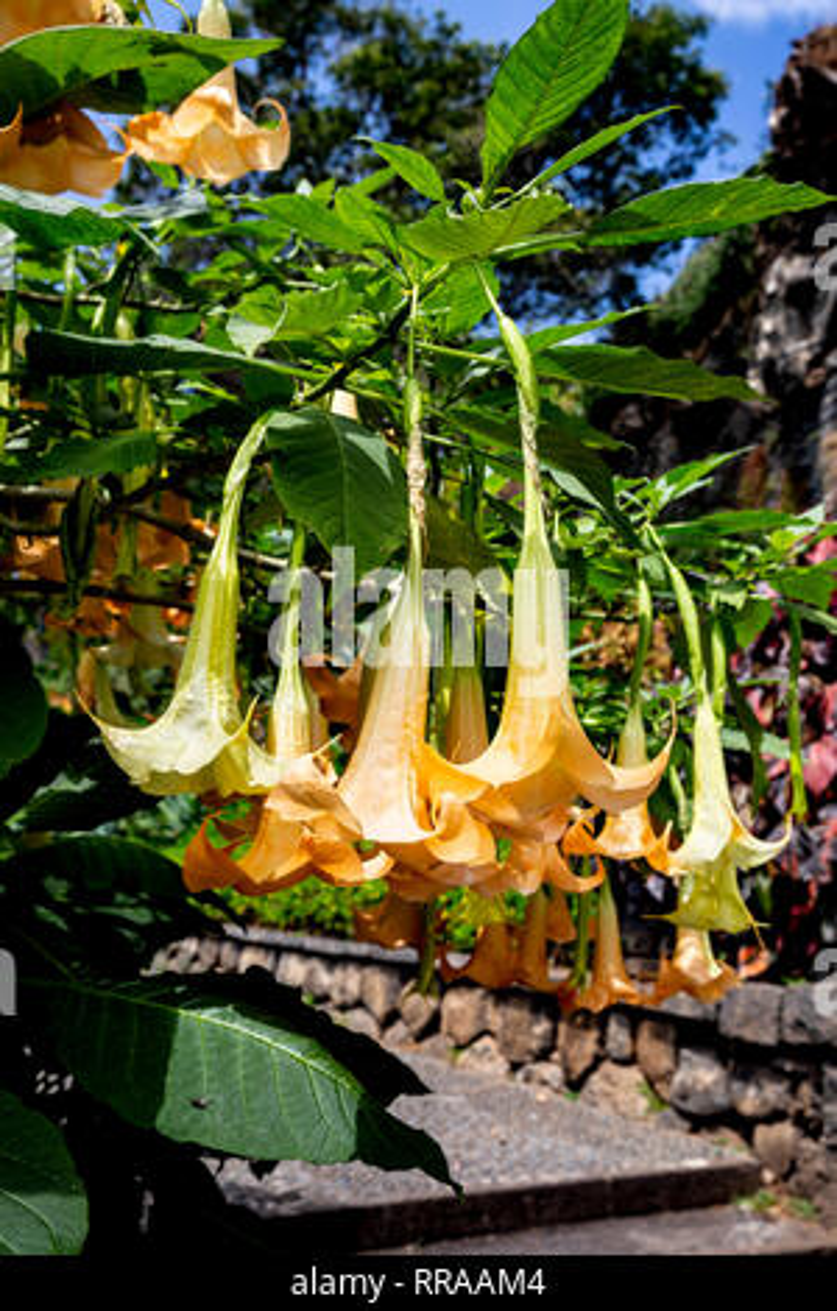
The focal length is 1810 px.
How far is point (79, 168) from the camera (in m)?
1.250
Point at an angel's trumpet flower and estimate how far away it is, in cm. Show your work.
Position in the image: (542, 670)
Opposite edges: (498, 308), (559, 815)
Size in pixels = √((559 − 498)² + (815 − 308)²) = 511 px
Physical size ≈ 28.0 cm
Depth = focal length × physical size / size in pixels = 1810 × 28.0 / 511 = 99.2 cm
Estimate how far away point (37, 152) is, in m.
1.225
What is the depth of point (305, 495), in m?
1.139
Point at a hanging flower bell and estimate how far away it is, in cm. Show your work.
Position in the image: (205, 684)
Opposite edges: (185, 790), (255, 425)
Size in pixels = √((255 − 185)² + (790 − 425)²) = 372 px
Physical size ≈ 21.7 cm
Depth = focal length × physical size / size in pixels = 1810 × 21.7 / 372 = 105.6 cm
